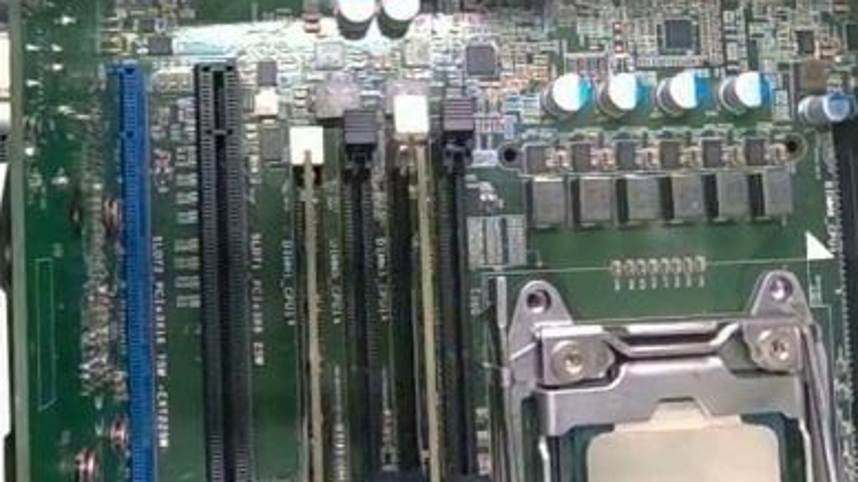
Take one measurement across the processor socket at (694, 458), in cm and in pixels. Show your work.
True size ~ 7.3 cm
Opposite edges: (508, 466), (837, 453)
Size in the image = sqrt((837 - 508)**2 + (466 - 453)**2) = 329 px
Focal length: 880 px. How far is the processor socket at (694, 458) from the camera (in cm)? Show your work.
Distance from the camera = focal length * true size / size in the image = 880 * 7.3 / 329 = 19.5 cm
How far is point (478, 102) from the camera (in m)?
0.195
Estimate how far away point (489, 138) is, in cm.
19.5
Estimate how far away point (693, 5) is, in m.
0.200
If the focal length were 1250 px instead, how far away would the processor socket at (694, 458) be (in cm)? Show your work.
Distance from the camera = focal length * true size / size in the image = 1250 * 7.3 / 329 = 27.7 cm
